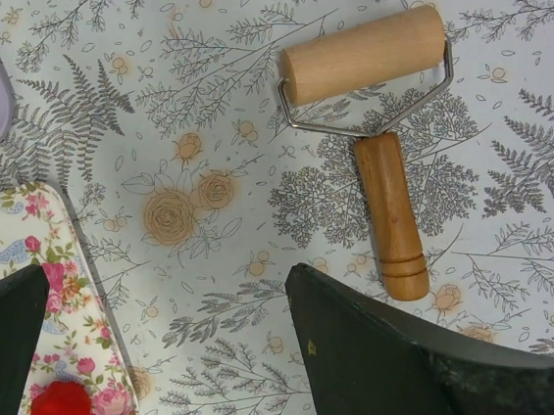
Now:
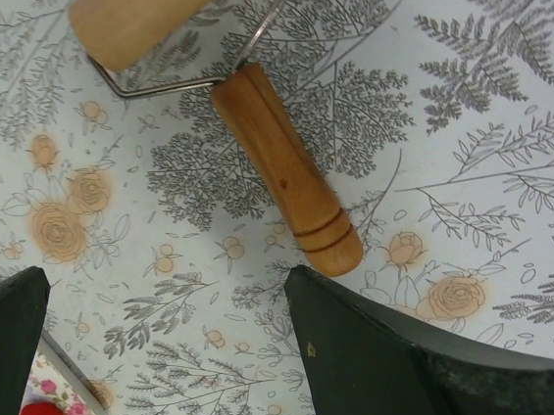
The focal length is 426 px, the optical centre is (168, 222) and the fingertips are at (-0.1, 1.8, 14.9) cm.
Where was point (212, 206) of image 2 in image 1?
[315, 230]
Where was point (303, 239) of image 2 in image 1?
[393, 265]
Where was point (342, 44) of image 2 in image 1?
[444, 142]
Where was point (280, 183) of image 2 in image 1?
[392, 218]
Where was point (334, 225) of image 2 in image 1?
[419, 261]
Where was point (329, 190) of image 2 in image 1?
[419, 235]
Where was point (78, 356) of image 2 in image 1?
[133, 340]
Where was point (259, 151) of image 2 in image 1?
[385, 191]
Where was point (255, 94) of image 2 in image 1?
[396, 152]
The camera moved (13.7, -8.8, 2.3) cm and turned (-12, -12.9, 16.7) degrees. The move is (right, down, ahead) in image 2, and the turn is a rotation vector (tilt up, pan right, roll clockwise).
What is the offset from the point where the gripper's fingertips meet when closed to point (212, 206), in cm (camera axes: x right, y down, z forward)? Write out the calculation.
In image 1: (315, 230)
Lens distortion: small
Without the rotation = (315, 230) rotated by (12, 12.9, -16.7) degrees = (420, 72)
Disparity in x = 420 - 212 = 208 px
Pixels from centre = 420 - 168 = 252 px
Depth = (focal length * move right - pixels from centre * move ahead) / disparity = (426 * 13.7 - 252 * 2.3) / 208 = (5836.2 - 579.6) / 208 = 5256.6 / 208 = 25.3 cm
Right of the camera = (x - centre x) * depth / focal length = (212 - 168) * 25.3 / 426 = 2.6 cm
Down from the camera = (y - centre y) * depth / focal length = (206 - 222) * 25.3 / 426 = -1.0 cm
From the fingertips = (right, down, depth) - fingertips = (2.6, -1.0, 25.3) - (-0.1, 1.8, 14.9) = (2.7, -2.8, 10.4) cm
If I closed now, would that point be between the fingertips? no
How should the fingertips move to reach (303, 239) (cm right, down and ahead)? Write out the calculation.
In image 1: (393, 265)
Lens distortion: small
Without the rotation = (393, 265) rotated by (12, 12.9, -16.7) degrees = (529, 81)
Disparity in x = 529 - 303 = 226 px
Pixels from centre = 529 - 168 = 361 px
Depth = (focal length * move right - pixels from centre * move ahead) / disparity = (426 * 13.7 - 361 * 2.3) / 226 = (5836.2 - 830.3) / 226 = 5005.9 / 226 = 22.1 cm
Right of the camera = (x - centre x) * depth / focal length = (303 - 168) * 22.1 / 426 = 7.0 cm
Down from the camera = (y - centre y) * depth / focal length = (239 - 222) * 22.1 / 426 = 0.9 cm
From the fingertips = (right, down, depth) - fingertips = (7.0, 0.9, 22.1) - (-0.1, 1.8, 14.9) = (7.1, -0.9, 7.2) cm
If I closed now, would that point be between the fingertips? no
